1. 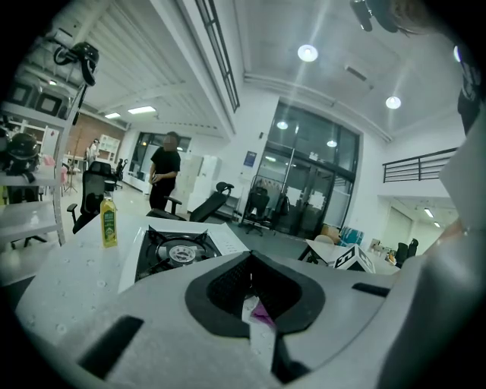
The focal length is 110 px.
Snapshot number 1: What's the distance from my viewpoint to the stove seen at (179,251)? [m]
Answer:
0.26
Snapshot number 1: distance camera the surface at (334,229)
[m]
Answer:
3.04
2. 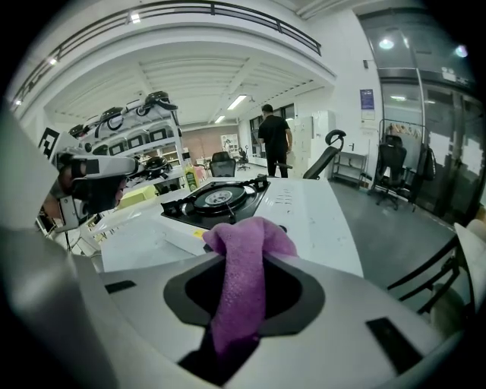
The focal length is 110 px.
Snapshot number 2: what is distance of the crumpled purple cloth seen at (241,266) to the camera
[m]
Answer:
0.07
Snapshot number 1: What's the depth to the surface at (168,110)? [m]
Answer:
2.48
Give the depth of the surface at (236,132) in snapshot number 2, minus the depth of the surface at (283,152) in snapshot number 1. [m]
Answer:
1.93
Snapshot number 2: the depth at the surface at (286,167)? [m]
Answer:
1.40
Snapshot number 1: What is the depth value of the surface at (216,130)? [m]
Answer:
3.31
